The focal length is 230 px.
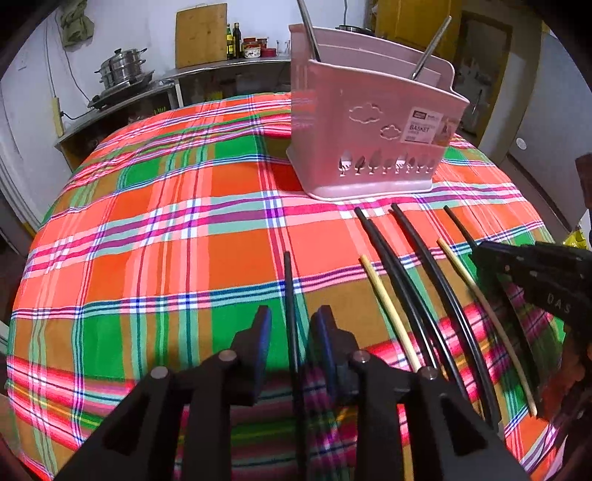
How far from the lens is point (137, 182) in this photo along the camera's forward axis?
192 millimetres

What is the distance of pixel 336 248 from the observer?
15.4cm

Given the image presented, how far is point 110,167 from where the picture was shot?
220 millimetres

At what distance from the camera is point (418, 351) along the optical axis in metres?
0.113

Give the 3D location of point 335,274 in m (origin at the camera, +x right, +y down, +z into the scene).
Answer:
(0.027, 0.013, 0.142)

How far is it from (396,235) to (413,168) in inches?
2.95

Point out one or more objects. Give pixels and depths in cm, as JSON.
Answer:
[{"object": "counter", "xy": [162, 83], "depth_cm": 70.9}, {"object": "thin black chopstick", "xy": [289, 296], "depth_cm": 13.3}]

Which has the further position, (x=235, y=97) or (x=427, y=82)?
(x=235, y=97)

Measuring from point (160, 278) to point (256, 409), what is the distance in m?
0.102

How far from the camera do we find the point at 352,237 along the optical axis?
0.160m

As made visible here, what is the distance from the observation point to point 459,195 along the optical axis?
0.653ft

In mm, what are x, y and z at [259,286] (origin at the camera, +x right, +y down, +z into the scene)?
(-20, 19, 136)

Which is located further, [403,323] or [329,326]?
[403,323]

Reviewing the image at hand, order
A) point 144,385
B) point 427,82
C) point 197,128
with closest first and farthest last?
point 144,385 < point 427,82 < point 197,128

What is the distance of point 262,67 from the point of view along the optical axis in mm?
1046

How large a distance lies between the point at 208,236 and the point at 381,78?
15.9 centimetres

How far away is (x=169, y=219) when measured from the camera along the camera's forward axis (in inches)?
6.40

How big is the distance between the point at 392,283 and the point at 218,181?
164 millimetres
